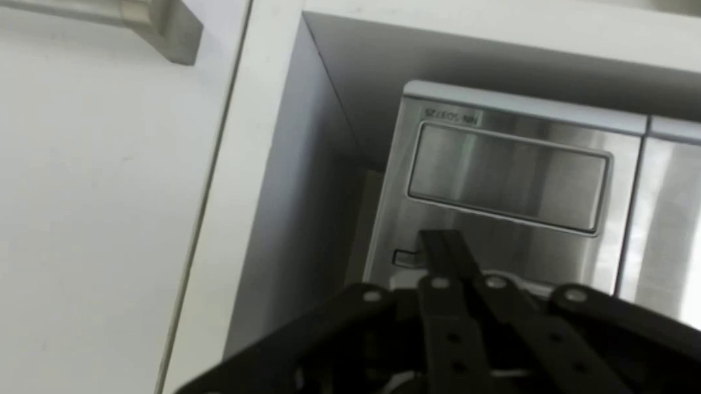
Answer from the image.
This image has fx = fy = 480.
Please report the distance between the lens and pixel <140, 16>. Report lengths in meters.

0.151

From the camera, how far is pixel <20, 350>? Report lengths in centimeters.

17.8

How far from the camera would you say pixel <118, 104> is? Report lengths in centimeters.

18.3

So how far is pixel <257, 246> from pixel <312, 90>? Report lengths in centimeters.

7.7

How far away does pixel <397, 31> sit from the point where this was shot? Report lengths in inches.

7.1

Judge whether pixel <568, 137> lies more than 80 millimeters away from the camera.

yes

